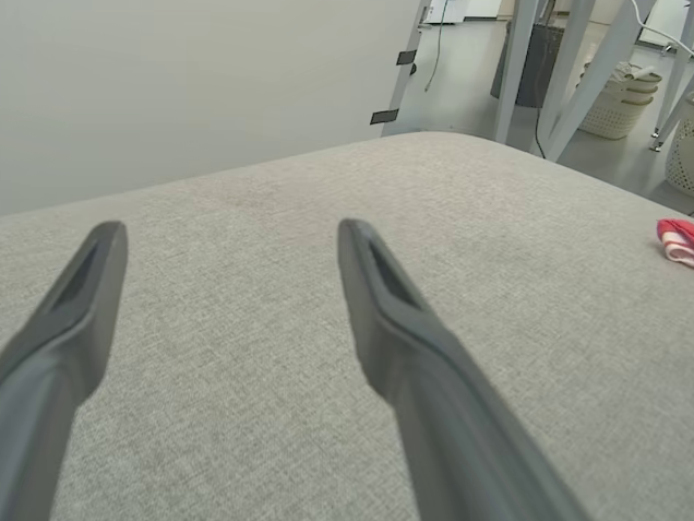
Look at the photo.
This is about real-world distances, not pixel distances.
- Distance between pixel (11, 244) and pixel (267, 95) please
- Approx. 46.8 cm.
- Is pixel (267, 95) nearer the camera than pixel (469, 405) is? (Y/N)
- N.
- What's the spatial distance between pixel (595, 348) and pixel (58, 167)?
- Approx. 47.5 cm.
